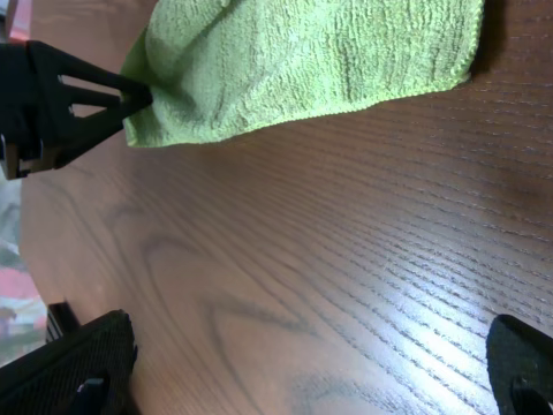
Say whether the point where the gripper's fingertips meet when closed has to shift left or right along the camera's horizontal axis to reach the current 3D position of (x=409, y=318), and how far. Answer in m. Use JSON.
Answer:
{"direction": "right", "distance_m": 0.048}

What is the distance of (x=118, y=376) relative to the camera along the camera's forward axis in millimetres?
92

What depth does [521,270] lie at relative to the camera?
12.1 centimetres

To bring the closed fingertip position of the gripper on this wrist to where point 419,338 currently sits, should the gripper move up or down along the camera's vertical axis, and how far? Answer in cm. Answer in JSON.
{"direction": "down", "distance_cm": 1.9}

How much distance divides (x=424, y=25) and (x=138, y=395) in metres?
0.383

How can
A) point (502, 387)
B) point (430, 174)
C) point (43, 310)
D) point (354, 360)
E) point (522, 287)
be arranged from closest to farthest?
point (502, 387) → point (522, 287) → point (430, 174) → point (354, 360) → point (43, 310)

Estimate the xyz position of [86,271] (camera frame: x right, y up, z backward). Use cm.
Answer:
(-23.0, -7.8, -47.5)

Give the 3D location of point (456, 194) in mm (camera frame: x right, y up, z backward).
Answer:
(69, 5, -137)

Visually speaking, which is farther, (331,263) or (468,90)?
(331,263)

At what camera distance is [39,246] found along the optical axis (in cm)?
66.7

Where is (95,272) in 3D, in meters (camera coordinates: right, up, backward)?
(-0.210, -0.076, -0.453)

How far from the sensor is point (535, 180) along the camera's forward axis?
0.384 ft

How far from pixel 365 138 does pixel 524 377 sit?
0.115 metres

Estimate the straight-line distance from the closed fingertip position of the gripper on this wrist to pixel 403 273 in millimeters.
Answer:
76

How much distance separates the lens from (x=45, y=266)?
0.633 metres

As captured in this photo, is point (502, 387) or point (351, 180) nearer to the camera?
point (502, 387)

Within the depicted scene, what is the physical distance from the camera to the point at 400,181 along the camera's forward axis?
15.5 centimetres

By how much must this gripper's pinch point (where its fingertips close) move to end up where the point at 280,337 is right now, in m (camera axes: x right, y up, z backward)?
(-0.005, -0.039, -0.118)

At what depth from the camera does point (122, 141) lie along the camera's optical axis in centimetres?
38.5

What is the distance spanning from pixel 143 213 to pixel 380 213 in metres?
0.250

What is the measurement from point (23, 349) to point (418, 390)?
124.8cm

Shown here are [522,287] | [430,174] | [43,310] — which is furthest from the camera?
[43,310]

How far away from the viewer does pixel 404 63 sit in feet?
0.490

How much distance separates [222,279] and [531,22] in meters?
0.214

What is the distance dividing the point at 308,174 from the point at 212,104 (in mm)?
99

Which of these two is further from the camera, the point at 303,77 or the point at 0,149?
the point at 0,149

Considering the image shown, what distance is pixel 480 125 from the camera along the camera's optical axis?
0.130 m
